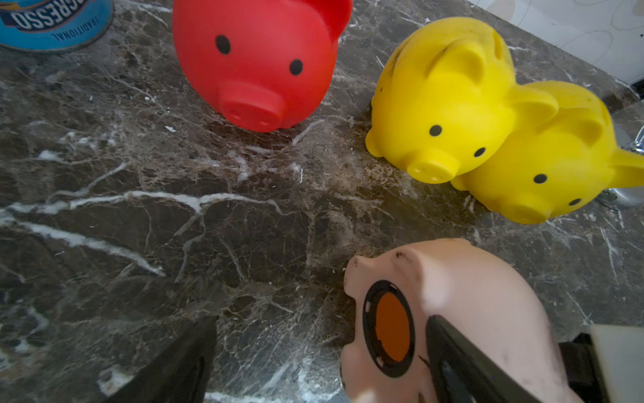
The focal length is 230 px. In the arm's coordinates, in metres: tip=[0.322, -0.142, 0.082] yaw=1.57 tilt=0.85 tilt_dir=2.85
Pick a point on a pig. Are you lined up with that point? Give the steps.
Pig: pixel (450, 102)
Going straight down, the gripper lands at: (287, 310)
Error right in the image ≈ 0.080 m
Error up in the image ≈ 0.116 m
Image right, in the arm's axes = (cos(yaw), sin(yaw)) = (cos(1.57), sin(1.57)) = (0.001, 1.000)
Image up, in the arm's axes = (-sin(yaw), cos(yaw)) = (-1.000, 0.001)
Move = error right × image right + error up × image up = 0.080 × (0.001, 1.000) + 0.116 × (-1.000, 0.001) = (-0.116, 0.080) m
Goal = tip + move = (0.322, -0.142) + (-0.116, 0.080) = (0.206, -0.062) m
Length of the move = √((-0.116)² + 0.080²) = 0.141 m
Lined up (within 0.02 m)? 0.141 ≥ 0.02, so no
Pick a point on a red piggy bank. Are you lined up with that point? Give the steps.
Red piggy bank: pixel (258, 49)
Going straight down, the gripper lands at: (287, 310)
Error right in the image ≈ -0.036 m
Error up in the image ≈ 0.119 m
Image right, in the arm's axes = (cos(yaw), sin(yaw)) = (cos(1.57), sin(1.57)) = (0.001, 1.000)
Image up, in the arm's axes = (-sin(yaw), cos(yaw)) = (-1.000, 0.001)
Move = error right × image right + error up × image up = -0.036 × (0.001, 1.000) + 0.119 × (-1.000, 0.001) = (-0.119, -0.036) m
Goal = tip + move = (0.322, -0.142) + (-0.119, -0.036) = (0.203, -0.178) m
Length of the move = √((-0.119)² + (-0.036)²) = 0.124 m
Lined up (within 0.02 m)? 0.124 ≥ 0.02, so no
